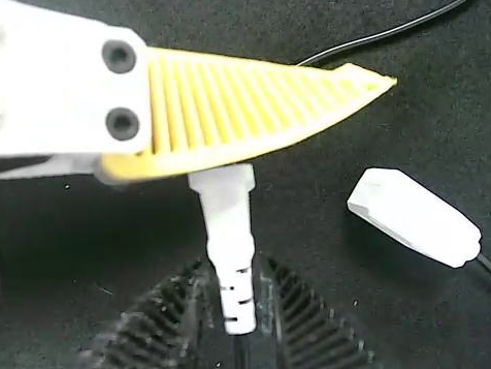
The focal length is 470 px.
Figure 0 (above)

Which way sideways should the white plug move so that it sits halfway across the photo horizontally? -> left
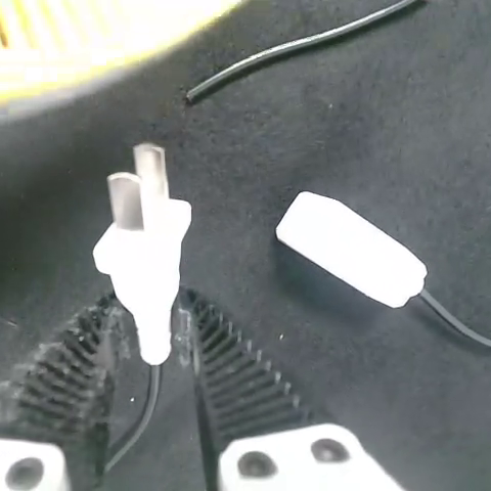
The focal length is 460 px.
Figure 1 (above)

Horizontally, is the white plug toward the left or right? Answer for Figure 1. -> left
